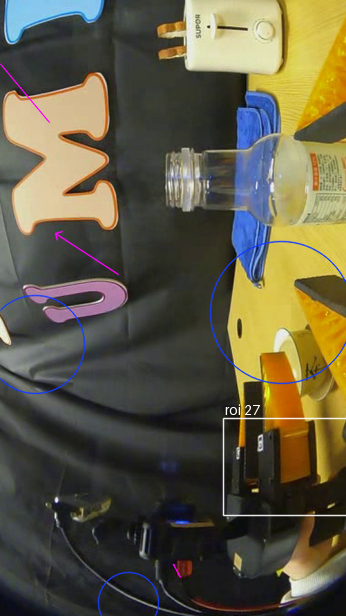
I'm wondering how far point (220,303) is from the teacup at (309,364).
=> 65.1 centimeters
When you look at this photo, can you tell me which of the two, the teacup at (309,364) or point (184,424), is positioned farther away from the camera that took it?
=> Point (184,424)
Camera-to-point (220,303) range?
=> 91.1 centimeters
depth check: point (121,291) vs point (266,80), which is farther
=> Point (121,291)
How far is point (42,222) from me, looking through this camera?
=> 69.7 centimeters
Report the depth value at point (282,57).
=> 27.2 centimeters
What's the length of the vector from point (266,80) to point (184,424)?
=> 115.1 centimeters
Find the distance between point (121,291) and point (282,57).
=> 74.6 centimeters
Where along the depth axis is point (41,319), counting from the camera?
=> 95.1 centimeters
